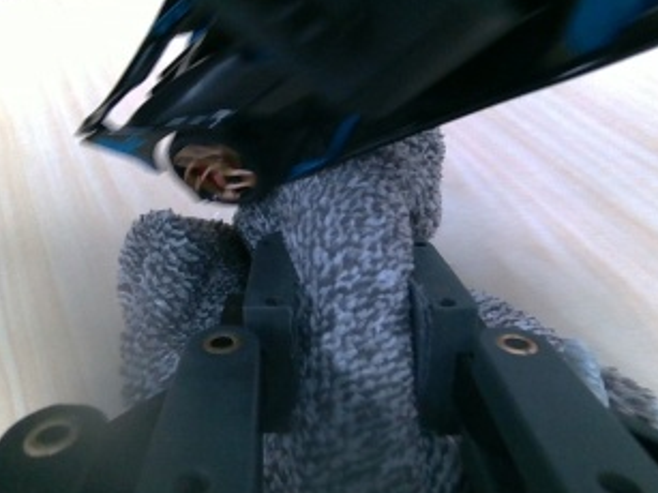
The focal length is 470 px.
From where the picture was taken, point [112, 335] is about 16.6 centimeters away.
From where the picture was taken, point [292, 401] is about 7.4 centimeters away.
From where the picture was taken, point [37, 232] is about 19.9 centimeters away.
From where the picture was taken, point [112, 320] is about 16.9 centimeters away.
